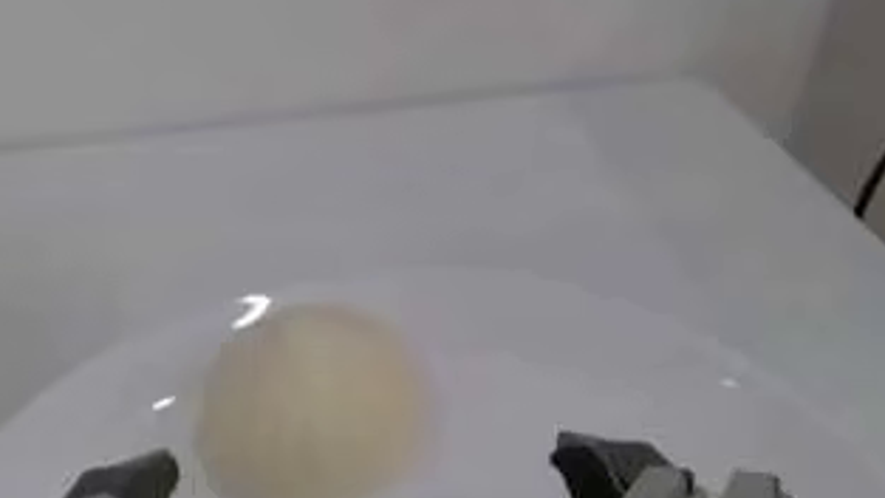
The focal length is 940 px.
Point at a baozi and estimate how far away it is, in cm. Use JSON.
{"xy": [315, 403], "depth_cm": 34.1}
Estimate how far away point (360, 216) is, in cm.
50.2
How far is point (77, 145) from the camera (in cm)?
60.5
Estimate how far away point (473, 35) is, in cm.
60.0
